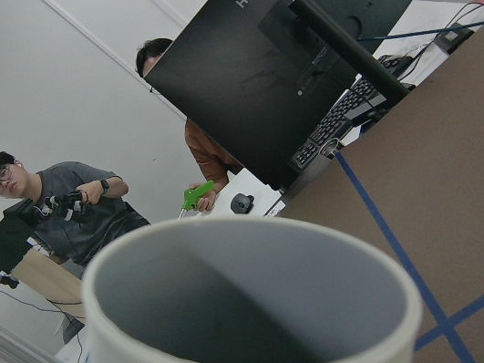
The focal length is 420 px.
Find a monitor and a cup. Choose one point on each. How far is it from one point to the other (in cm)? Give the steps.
Monitor: pixel (249, 70), depth ≈ 78.9 cm
Cup: pixel (232, 299), depth ≈ 14.9 cm
Offset across the image ≈ 24.0 cm
Depth offset = 78.9 - 14.9 = 64.0 cm
Straight-line distance = sqrt(offset across the image^2 + depth offset^2) = sqrt(24.0^2 + 64.0^2) = 68.4 cm
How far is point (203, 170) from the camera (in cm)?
180.0
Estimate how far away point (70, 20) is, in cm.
250.2
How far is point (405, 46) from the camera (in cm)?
103.1
